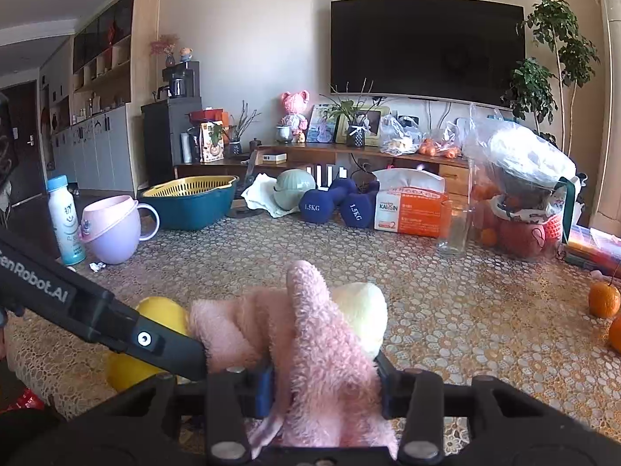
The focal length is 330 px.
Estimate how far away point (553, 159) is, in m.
0.419
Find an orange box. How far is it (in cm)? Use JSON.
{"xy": [406, 209], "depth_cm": 53.2}
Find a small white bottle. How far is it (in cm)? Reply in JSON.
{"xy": [63, 211], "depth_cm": 41.0}
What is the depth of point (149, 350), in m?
0.115
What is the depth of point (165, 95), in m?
2.272
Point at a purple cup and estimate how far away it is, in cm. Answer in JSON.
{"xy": [116, 244], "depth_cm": 42.4}
